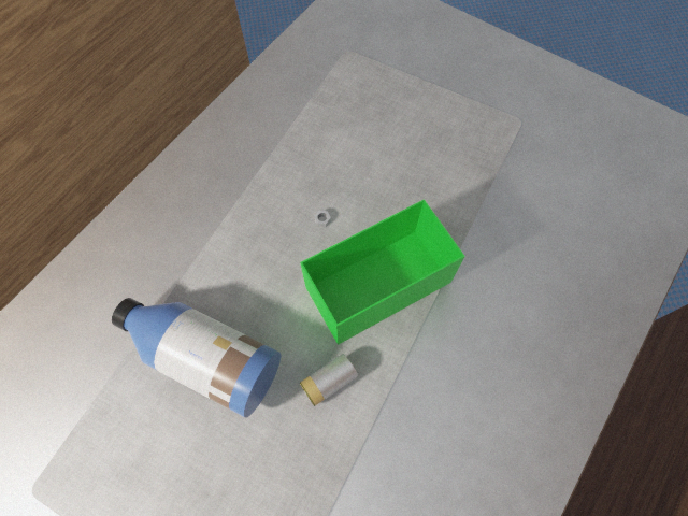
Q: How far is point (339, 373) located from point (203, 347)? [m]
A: About 0.125 m
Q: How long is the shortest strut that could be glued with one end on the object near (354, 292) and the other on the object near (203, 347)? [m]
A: About 0.054 m
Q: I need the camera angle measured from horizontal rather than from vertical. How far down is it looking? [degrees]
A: About 67 deg
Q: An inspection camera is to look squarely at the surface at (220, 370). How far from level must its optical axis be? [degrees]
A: About 76 deg
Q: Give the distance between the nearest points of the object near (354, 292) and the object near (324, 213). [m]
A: About 0.052 m
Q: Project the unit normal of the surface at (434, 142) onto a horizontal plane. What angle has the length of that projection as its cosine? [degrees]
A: About 90 deg
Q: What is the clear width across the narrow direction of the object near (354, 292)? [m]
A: About 0.067 m
